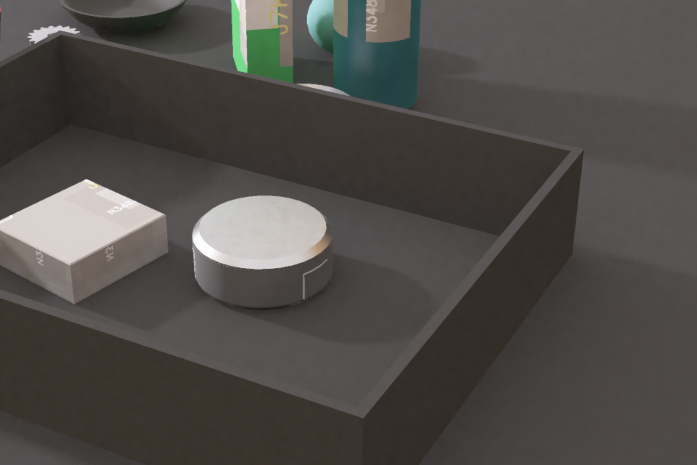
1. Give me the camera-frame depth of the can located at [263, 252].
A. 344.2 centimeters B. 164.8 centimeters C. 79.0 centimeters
C
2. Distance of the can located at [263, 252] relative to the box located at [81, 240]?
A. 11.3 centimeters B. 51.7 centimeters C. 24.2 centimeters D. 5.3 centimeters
A
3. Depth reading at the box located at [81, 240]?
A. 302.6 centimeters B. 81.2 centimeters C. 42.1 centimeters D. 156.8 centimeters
B
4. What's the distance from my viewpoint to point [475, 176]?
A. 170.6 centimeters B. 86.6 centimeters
B
